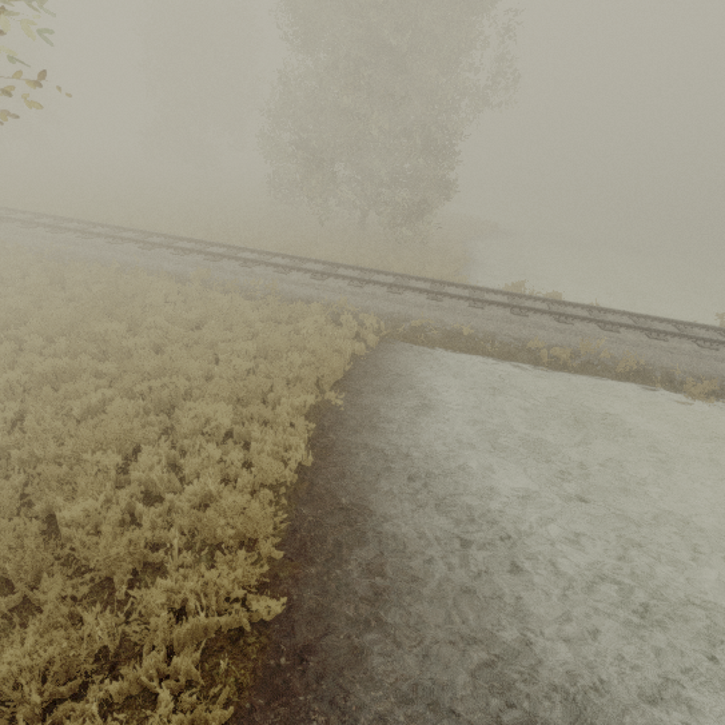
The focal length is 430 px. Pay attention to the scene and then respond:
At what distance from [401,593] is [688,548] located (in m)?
5.19

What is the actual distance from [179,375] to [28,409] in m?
2.56

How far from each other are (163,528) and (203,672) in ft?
7.05

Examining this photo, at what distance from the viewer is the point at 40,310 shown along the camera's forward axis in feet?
37.4

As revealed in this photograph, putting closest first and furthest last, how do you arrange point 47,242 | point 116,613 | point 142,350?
1. point 116,613
2. point 142,350
3. point 47,242

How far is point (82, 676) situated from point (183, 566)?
1508 millimetres

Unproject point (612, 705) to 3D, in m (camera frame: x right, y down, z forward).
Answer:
(2.79, 3.84, 4.64)

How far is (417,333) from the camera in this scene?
13243 mm

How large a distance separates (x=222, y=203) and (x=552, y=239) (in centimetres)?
2638

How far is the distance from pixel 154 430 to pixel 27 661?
165 inches

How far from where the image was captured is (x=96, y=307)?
36.7ft

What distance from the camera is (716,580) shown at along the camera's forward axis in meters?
6.58

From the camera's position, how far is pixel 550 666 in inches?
193

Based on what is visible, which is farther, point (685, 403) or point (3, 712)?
point (685, 403)

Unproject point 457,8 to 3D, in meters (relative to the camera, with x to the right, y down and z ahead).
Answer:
(4.14, -15.51, 19.94)

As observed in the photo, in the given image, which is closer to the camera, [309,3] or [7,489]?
[7,489]

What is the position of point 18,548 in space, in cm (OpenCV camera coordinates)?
(-424, 229, 500)

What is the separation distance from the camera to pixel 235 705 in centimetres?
403

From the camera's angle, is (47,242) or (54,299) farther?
(47,242)

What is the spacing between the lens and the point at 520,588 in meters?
5.83

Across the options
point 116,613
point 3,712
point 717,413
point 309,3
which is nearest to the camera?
point 3,712

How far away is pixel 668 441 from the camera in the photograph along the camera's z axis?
10.2 m
